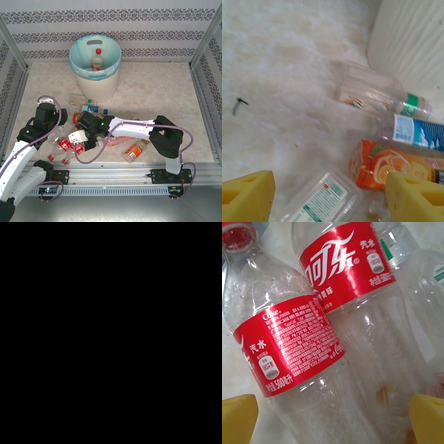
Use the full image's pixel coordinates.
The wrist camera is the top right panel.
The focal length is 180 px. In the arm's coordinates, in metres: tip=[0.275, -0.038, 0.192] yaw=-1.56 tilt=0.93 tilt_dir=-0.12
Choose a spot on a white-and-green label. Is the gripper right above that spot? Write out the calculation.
White-and-green label: at (323, 203)
Spot straight below the gripper: (311, 193)
Error right in the picture: about 0.013 m
Error up in the picture: about -0.010 m
Picture right, in the arm's axes = (cos(yaw), sin(yaw)) = (cos(-1.56), sin(-1.56)) = (0.011, -1.000)
Picture up, in the arm's axes = (-sin(yaw), cos(yaw)) = (1.000, 0.011)
Move = error right * picture right + error up * picture up = 0.013 * (0.011, -1.000) + (-0.010) * (1.000, 0.011) = (-0.010, -0.013) m
Target = tip + move = (0.275, -0.038) + (-0.010, -0.013) = (0.265, -0.051) m
Distance to move = sqrt((-0.010)^2 + (-0.013)^2) = 0.016 m
Lined up (within 0.02 m)? 0.016 < 0.02, so yes
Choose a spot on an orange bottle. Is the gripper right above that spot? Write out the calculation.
Orange bottle: at (402, 165)
Spot straight below the gripper: (311, 193)
Error right in the picture: about 0.111 m
Error up in the picture: about 0.033 m
Picture right, in the arm's axes = (cos(yaw), sin(yaw)) = (cos(-1.56), sin(-1.56)) = (0.011, -1.000)
Picture up, in the arm's axes = (-sin(yaw), cos(yaw)) = (1.000, 0.011)
Move = error right * picture right + error up * picture up = 0.111 * (0.011, -1.000) + 0.033 * (1.000, 0.011) = (0.034, -0.111) m
Target = tip + move = (0.275, -0.038) + (0.034, -0.111) = (0.309, -0.149) m
Distance to move = sqrt(0.034^2 + (-0.111)^2) = 0.116 m
Lined up (within 0.02 m)? 0.116 >= 0.02, so no
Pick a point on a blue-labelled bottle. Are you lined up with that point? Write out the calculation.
Blue-labelled bottle: at (425, 133)
Spot straight below the gripper: (311, 193)
Error right in the picture: about 0.156 m
Error up in the picture: about 0.079 m
Picture right, in the arm's axes = (cos(yaw), sin(yaw)) = (cos(-1.56), sin(-1.56)) = (0.011, -1.000)
Picture up, in the arm's axes = (-sin(yaw), cos(yaw)) = (1.000, 0.011)
Move = error right * picture right + error up * picture up = 0.156 * (0.011, -1.000) + 0.079 * (1.000, 0.011) = (0.081, -0.155) m
Target = tip + move = (0.275, -0.038) + (0.081, -0.155) = (0.356, -0.193) m
Distance to move = sqrt(0.081^2 + (-0.155)^2) = 0.175 m
Lined up (within 0.02 m)? 0.175 >= 0.02, so no
